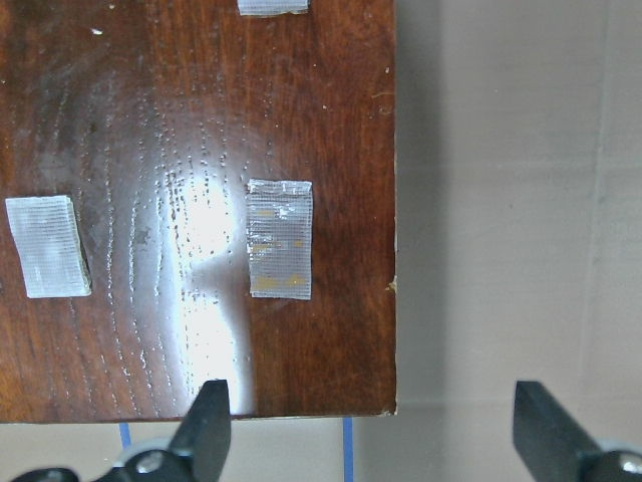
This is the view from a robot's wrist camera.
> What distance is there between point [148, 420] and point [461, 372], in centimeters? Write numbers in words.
thirty-two centimetres
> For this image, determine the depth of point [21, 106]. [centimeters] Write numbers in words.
twenty-two centimetres
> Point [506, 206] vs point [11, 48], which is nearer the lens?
point [11, 48]
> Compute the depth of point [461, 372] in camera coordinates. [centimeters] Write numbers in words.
forty-seven centimetres
